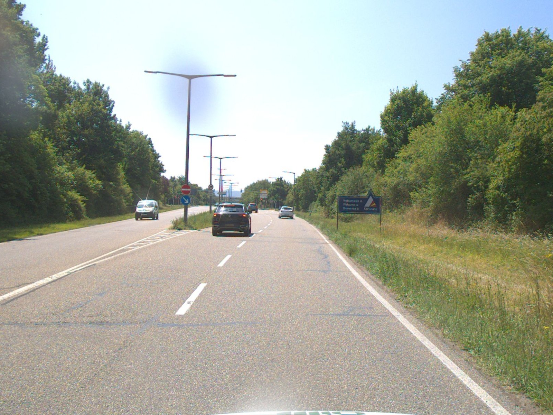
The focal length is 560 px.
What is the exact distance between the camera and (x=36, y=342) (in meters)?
6.26

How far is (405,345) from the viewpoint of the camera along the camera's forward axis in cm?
612

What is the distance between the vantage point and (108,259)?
15.4m

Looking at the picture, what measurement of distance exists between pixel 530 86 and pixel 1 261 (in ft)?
126

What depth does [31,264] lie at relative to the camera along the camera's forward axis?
563 inches

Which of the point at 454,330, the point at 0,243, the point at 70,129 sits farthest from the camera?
the point at 70,129

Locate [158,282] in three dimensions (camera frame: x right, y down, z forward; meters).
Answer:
(-2.30, 1.38, 10.92)

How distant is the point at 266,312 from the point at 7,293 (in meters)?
4.73

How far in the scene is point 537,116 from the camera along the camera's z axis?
25.0m

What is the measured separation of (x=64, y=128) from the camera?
5411cm

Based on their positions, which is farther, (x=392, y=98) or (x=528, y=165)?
(x=392, y=98)

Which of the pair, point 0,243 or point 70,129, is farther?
point 70,129

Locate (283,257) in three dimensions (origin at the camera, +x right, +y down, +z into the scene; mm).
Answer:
(208, 1392, 16269)

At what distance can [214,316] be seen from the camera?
7.64m

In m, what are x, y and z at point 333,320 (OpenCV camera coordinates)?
(0.77, 1.45, 7.51)

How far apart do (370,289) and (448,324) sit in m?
3.26

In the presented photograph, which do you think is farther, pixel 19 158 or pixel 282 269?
pixel 19 158

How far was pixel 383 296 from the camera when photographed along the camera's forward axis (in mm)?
9409

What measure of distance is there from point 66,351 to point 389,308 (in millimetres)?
4603

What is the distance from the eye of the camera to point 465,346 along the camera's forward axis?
619 centimetres

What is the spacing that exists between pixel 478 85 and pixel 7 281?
3703 cm

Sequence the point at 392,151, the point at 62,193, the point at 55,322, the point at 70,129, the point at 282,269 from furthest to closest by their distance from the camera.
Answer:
the point at 70,129 → the point at 392,151 → the point at 62,193 → the point at 282,269 → the point at 55,322

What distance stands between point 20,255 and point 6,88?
16530 millimetres
